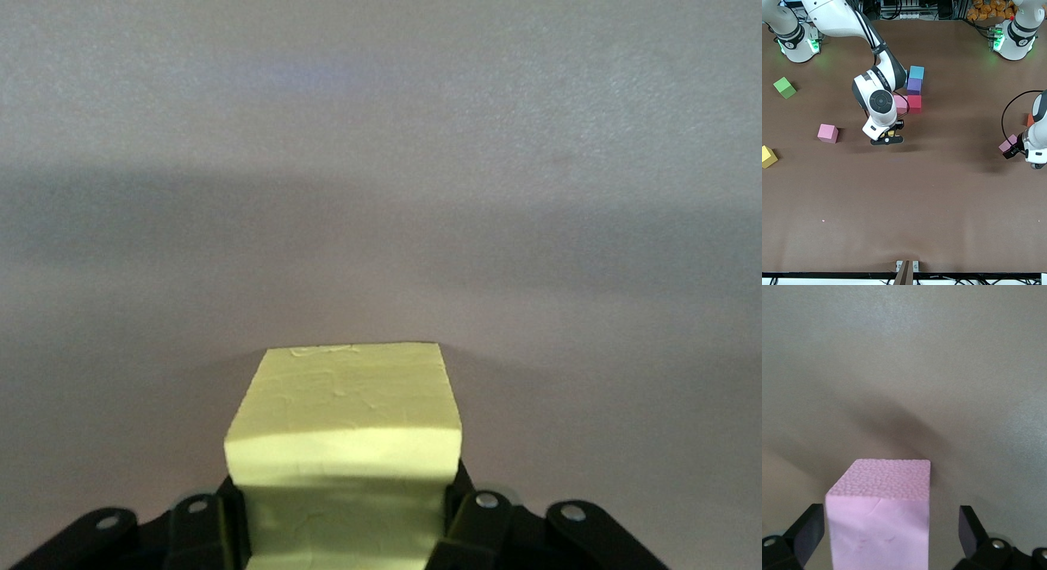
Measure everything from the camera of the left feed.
Q1. What is the distance between the camera and the pale yellow block at 346,428? Use inches. A rough figure will do. Number only.
A1. 5

Q2. How far away does the spot at pixel 194,100 sit from the point where this was shot? Use inches. A rough figure will do. Number only.
A2. 6

Q3. What distance is the spot at pixel 85,122 from the camera at? Use inches. A rough figure will do. Number only.
A3. 6

Q4. Depth check: which is nearer the camera, the spot at pixel 600,64 or the spot at pixel 418,499?
A4. spot at pixel 418,499

Q5. What distance separates the spot at pixel 87,204 from the camera? Use inches. A rough figure will do. Number only.
A5. 6

Q6. How far would I have to move to get from the spot at pixel 418,499 to the pale yellow block at 346,428 in a straight line? Use inches. A rough figure will do. Number only.
A6. 1

Q7. Estimate depth: the spot at pixel 207,315. Use inches. A rough figure will do. Number only.
A7. 7

